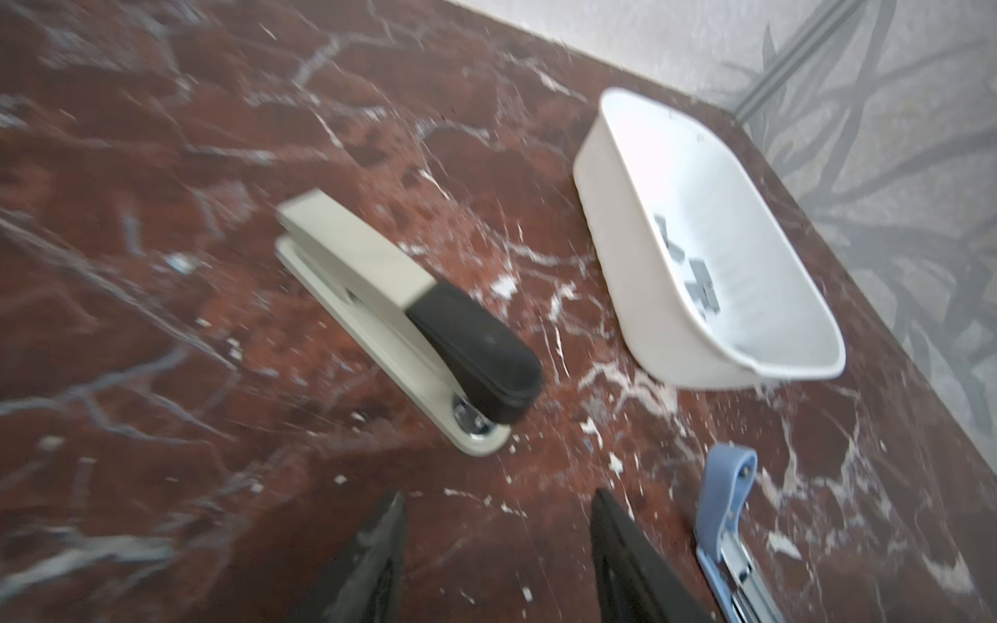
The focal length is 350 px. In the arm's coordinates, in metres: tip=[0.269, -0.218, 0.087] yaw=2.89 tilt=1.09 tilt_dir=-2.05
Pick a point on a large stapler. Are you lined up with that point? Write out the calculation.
Large stapler: at (448, 351)
Going straight down, the gripper lands at: (423, 529)
Gap right in the picture ≈ -0.009 m, after correcting for the viewing angle (in raw pixels, the point is right of the landing spot)
Gap up in the picture ≈ 0.055 m
Picture right, in the arm's axes = (cos(yaw), sin(yaw)) = (cos(2.89), sin(2.89)) = (-0.969, 0.249)
Picture up, in the arm's axes = (-sin(yaw), cos(yaw)) = (-0.249, -0.969)
Move = gap right × picture right + gap up × picture up = -0.009 × (-0.969, 0.249) + 0.055 × (-0.249, -0.969) = (-0.005, -0.056) m
New position = tip + move = (0.269, -0.218) + (-0.005, -0.056) = (0.264, -0.274) m
Length of the move = √((-0.005)² + (-0.056)²) = 0.056 m
Lined up (within 0.02 m)? 0.056 ≥ 0.02, so no
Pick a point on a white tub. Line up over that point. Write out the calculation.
White tub: at (652, 165)
Going straight down, the gripper lands at: (423, 529)
Gap right in the picture ≈ 0.201 m
Gap up in the picture ≈ 0.308 m
Picture right, in the arm's axes = (cos(yaw), sin(yaw)) = (cos(2.89), sin(2.89)) = (-0.969, 0.249)
Picture up, in the arm's axes = (-sin(yaw), cos(yaw)) = (-0.249, -0.969)
Move = gap right × picture right + gap up × picture up = 0.201 × (-0.969, 0.249) + 0.308 × (-0.249, -0.969) = (-0.271, -0.248) m
New position = tip + move = (0.269, -0.218) + (-0.271, -0.248) = (-0.002, -0.466) m
Length of the move = √((-0.271)² + (-0.248)²) = 0.367 m
Lined up to begin with (within 0.02 m)? 0.367 ≥ 0.02, so no
